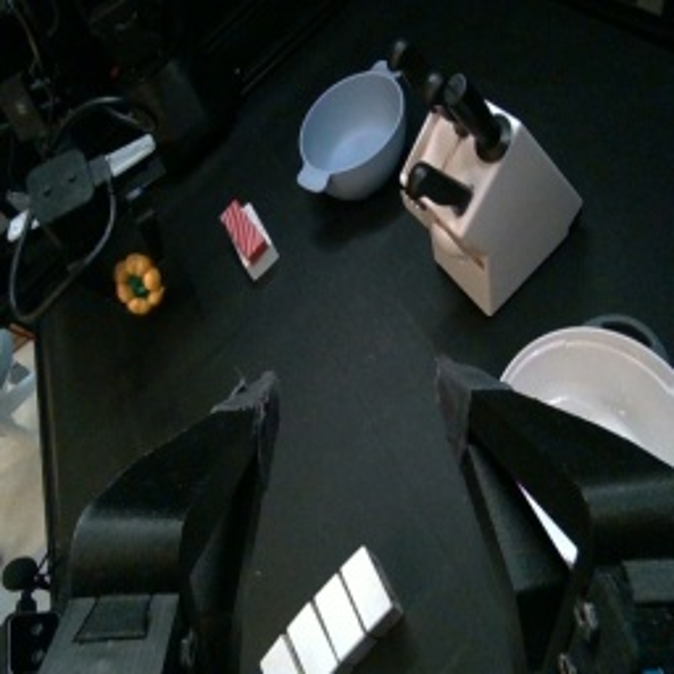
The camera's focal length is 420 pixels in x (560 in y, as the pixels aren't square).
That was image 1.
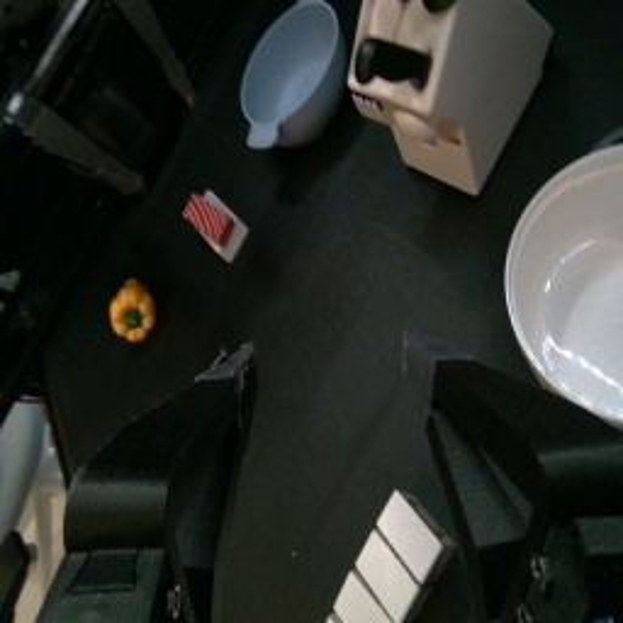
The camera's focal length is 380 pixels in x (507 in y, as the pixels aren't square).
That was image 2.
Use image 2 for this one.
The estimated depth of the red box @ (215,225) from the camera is 42 centimeters.
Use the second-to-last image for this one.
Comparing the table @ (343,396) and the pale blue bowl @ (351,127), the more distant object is the pale blue bowl.
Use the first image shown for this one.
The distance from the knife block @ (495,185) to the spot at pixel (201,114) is 48 centimeters.
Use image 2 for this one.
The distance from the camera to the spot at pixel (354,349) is 32 centimeters.
